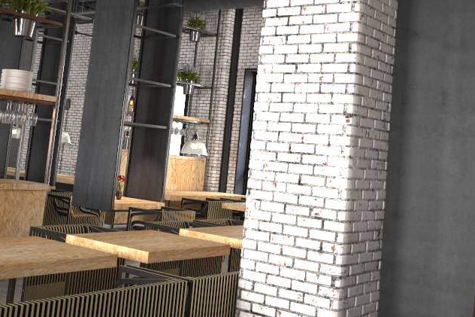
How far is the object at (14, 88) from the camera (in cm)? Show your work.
Endpoints: (0, 87), (30, 87)
Physical size ≈ 35.8 cm
Size in pixels = 30 − 0 = 30 px
Focal length ≈ 670 px
Distance = focal length × physical size / size in pixels = 670 × 35.8 / 30 = 799.5 cm
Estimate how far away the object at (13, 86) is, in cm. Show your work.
Endpoints: (0, 86), (31, 87)
Physical size ≈ 36.0 cm
Size in pixels = √((31 − 0)² + (87 − 86)²) = 31 px
Distance = focal length × physical size / size in pixels = 670 × 36.0 / 31 = 778.1 cm
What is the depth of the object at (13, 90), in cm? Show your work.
Endpoints: (0, 88), (30, 89)
Physical size ≈ 36.1 cm
Size in pixels = √((30 − 0)² + (89 − 88)²) = 30 px
Distance = focal length × physical size / size in pixels = 670 × 36.1 / 30 = 806.2 cm
